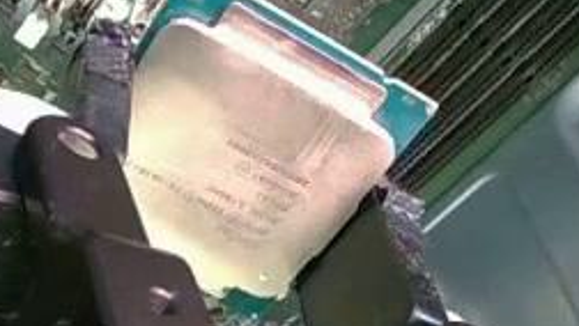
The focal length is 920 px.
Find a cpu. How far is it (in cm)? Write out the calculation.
Position in the image: (258, 138)
Opposite edges: (131, 77), (351, 216)
Span in pixels = √((351 − 131)² + (216 − 77)²) = 260 px
Real span ≈ 4.3 cm
Depth = focal length × real span ÷ span in pixels = 920 × 4.3 ÷ 260 = 15.2 cm
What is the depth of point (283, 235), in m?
0.153
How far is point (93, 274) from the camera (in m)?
0.086
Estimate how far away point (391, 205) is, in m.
0.149
